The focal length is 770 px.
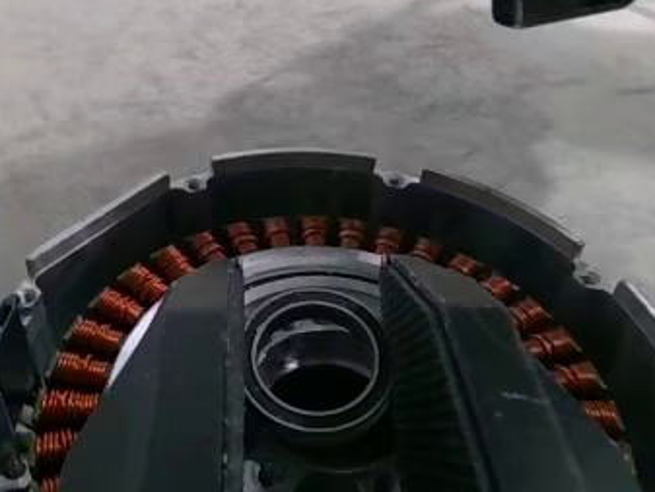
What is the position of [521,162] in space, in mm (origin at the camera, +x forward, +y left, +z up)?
(173, -42, 19)

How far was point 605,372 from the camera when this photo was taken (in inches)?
4.32

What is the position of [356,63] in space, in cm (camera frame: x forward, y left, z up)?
(19.9, -0.7, 4.8)

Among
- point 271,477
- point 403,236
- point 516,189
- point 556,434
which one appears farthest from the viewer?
point 516,189

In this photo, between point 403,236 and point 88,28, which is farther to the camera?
point 88,28

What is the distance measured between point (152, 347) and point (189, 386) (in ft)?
0.034

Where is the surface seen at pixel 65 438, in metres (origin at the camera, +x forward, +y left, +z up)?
(0.092, 0.032, -0.024)

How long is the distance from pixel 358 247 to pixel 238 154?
0.080 ft

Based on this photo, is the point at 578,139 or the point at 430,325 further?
the point at 578,139

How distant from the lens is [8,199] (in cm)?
14.4

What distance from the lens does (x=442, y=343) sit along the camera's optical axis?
0.078 metres

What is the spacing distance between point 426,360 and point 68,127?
0.380 ft

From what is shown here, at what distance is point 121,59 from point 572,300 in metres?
0.128

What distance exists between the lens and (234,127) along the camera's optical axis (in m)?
0.171

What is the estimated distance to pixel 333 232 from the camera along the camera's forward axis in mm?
127

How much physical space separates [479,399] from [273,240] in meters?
0.058

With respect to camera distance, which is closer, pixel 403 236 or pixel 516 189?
pixel 403 236

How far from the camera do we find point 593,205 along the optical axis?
0.164 meters

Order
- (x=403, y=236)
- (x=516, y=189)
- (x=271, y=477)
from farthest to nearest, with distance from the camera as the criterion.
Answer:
(x=516, y=189), (x=403, y=236), (x=271, y=477)

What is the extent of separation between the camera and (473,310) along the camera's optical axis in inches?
3.34

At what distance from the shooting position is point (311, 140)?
0.170m

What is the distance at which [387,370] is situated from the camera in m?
0.100

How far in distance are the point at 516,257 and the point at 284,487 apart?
0.050 metres
